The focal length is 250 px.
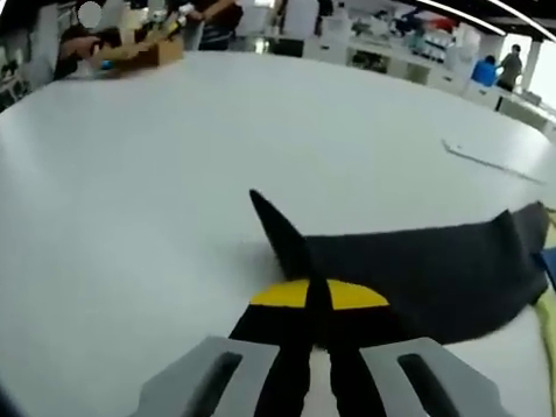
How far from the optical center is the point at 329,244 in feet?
0.68

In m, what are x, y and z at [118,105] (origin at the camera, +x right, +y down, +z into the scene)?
(-0.396, -0.225, 0.467)

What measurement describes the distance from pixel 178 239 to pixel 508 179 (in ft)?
1.64

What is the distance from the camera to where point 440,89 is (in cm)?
167.4

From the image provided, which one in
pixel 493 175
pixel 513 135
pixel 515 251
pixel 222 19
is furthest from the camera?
pixel 222 19

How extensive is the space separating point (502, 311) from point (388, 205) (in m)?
0.17

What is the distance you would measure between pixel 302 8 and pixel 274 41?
0.43 meters

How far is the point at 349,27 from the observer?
1.71 meters

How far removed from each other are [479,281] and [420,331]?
0.08 meters

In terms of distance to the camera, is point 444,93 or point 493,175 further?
point 444,93

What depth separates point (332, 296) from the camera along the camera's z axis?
0.10 m

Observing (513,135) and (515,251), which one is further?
(513,135)

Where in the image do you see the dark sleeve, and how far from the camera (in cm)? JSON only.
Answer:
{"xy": [423, 275], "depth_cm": 17.6}

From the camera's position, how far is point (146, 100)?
1.563 ft

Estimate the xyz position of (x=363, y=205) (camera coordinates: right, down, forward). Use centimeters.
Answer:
(8.7, -0.2, 24.5)

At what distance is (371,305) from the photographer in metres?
0.09

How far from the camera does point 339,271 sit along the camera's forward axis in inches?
7.31

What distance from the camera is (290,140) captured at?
1.132 feet
